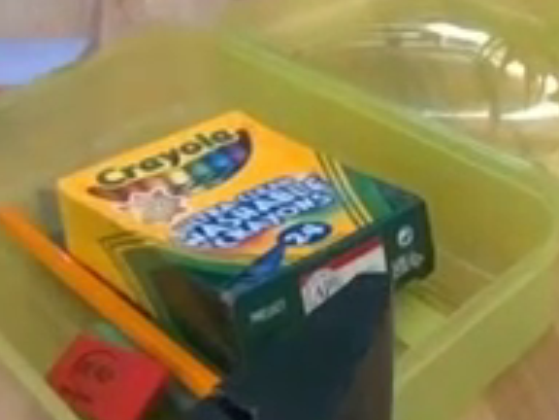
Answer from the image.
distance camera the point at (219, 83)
Approximately 15.5 inches.
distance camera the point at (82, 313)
Approximately 12.6 inches.
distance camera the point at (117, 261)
Approximately 12.0 inches.
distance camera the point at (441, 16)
Approximately 17.2 inches.
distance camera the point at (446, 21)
Approximately 17.0 inches.
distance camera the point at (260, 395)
Approximately 3.0 inches.
